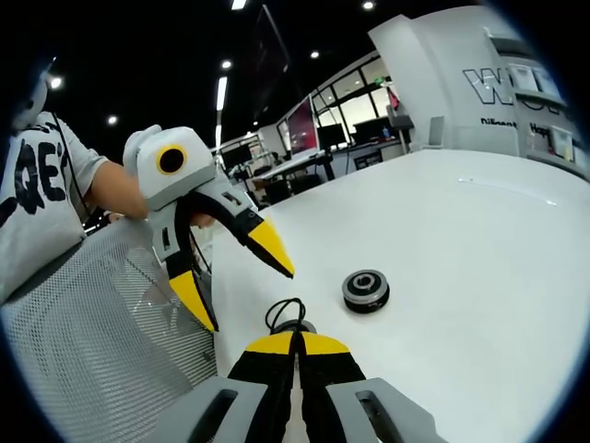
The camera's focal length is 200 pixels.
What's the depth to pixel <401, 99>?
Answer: 176 centimetres
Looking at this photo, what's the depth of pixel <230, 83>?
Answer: 242 centimetres
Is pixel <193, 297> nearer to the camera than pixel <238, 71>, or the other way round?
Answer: pixel <193, 297>
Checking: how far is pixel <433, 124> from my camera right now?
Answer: 155 centimetres
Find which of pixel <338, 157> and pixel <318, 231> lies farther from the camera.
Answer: pixel <338, 157>
